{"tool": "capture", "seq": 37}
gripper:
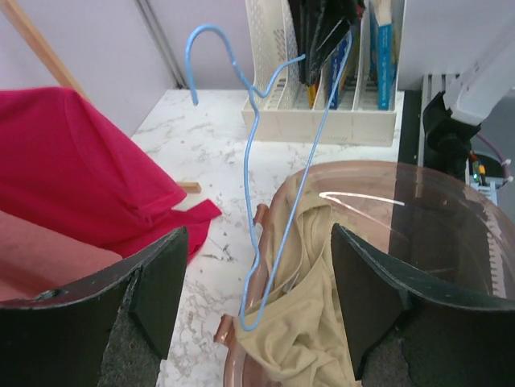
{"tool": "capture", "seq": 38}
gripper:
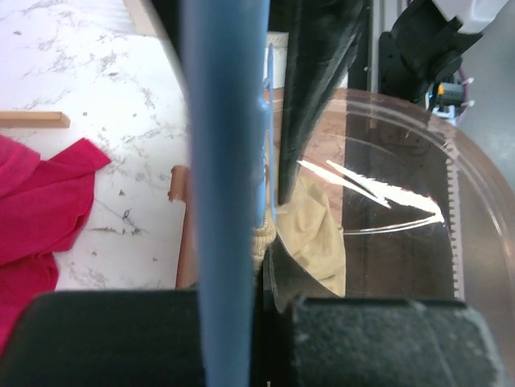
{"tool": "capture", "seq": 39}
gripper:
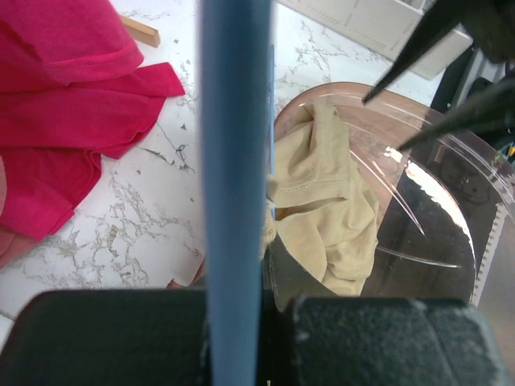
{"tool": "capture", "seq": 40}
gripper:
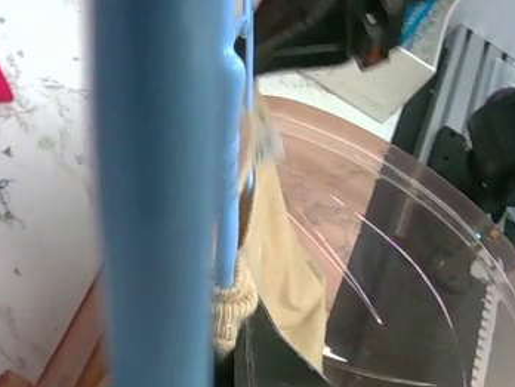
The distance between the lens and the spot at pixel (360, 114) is 25.4 inches.
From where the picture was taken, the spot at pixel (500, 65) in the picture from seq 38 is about 19.9 inches away.
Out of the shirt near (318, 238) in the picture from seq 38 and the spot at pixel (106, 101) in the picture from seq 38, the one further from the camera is the spot at pixel (106, 101) in the picture from seq 38.
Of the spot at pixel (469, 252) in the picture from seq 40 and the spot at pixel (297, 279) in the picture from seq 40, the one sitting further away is the spot at pixel (469, 252) in the picture from seq 40.
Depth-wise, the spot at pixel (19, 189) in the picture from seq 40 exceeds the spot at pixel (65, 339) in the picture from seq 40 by 5.5 inches.
